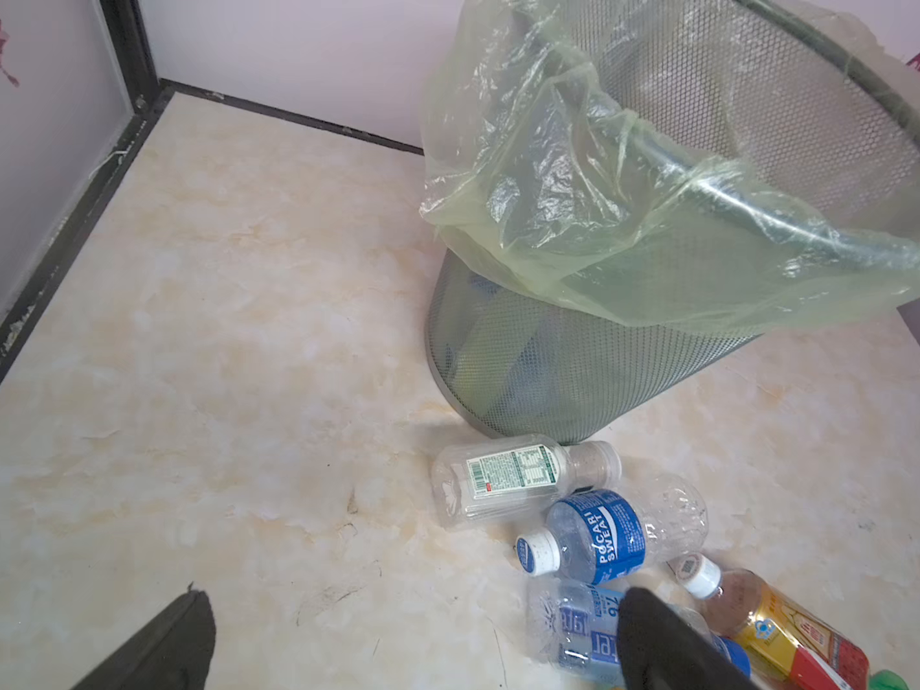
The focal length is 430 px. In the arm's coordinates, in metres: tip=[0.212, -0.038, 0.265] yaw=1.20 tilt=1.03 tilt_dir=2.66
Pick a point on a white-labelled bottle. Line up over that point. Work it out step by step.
White-labelled bottle: pixel (501, 479)
Spot straight below the gripper: (340, 649)
Gap right in the image ≈ 0.111 m
Gap up in the image ≈ 0.103 m
Image right, in the arm's axes = (cos(yaw), sin(yaw)) = (cos(1.20), sin(1.20)) = (0.362, 0.932)
Image up, in the arm's axes = (-sin(yaw), cos(yaw)) = (-0.932, 0.362)
Move = gap right · image right + gap up · image up = 0.111 · (0.362, 0.932) + 0.103 · (-0.932, 0.362) = (-0.056, 0.141) m
Goal = tip + move = (0.212, -0.038) + (-0.056, 0.141) = (0.156, 0.103) m
Length of the move = √((-0.056)² + 0.141²) = 0.152 m
Lined up already (within 0.02 m)? 0.152 ≥ 0.02, so no
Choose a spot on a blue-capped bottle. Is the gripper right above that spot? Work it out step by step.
Blue-capped bottle: pixel (608, 532)
Spot straight below the gripper: (340, 649)
Gap right in the image ≈ 0.192 m
Gap up in the image ≈ 0.068 m
Image right, in the arm's axes = (cos(yaw), sin(yaw)) = (cos(1.20), sin(1.20)) = (0.362, 0.932)
Image up, in the arm's axes = (-sin(yaw), cos(yaw)) = (-0.932, 0.362)
Move = gap right · image right + gap up · image up = 0.192 · (0.362, 0.932) + 0.068 · (-0.932, 0.362) = (0.006, 0.204) m
Goal = tip + move = (0.212, -0.038) + (0.006, 0.204) = (0.218, 0.166) m
Length of the move = √(0.006² + 0.204²) = 0.204 m
Lined up (within 0.02 m)? 0.204 ≥ 0.02, so no
